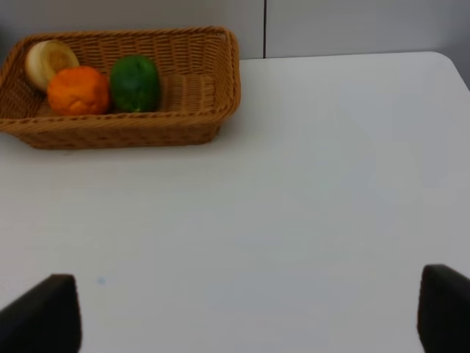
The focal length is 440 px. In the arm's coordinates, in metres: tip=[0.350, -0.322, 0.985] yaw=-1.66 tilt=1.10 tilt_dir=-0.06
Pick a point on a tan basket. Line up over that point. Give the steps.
Tan basket: pixel (125, 129)
Where the gripper would land: below the picture
Gap right in the picture ≈ -0.138 m
Gap up in the picture ≈ 0.316 m
Picture right, in the arm's axes = (cos(yaw), sin(yaw)) = (cos(-1.66), sin(-1.66)) = (-0.089, -0.996)
Picture up, in the arm's axes = (-sin(yaw), cos(yaw)) = (0.996, -0.089)
Move = gap right × picture right + gap up × picture up = -0.138 × (-0.089, -0.996) + 0.316 × (0.996, -0.089) = (0.327, 0.109) m
Goal = tip + move = (0.350, -0.322) + (0.327, 0.109) = (0.677, -0.213) m
Length of the move = √(0.327² + 0.109²) = 0.345 m
Already lined up (within 0.02 m)? 0.345 ≥ 0.02, so no
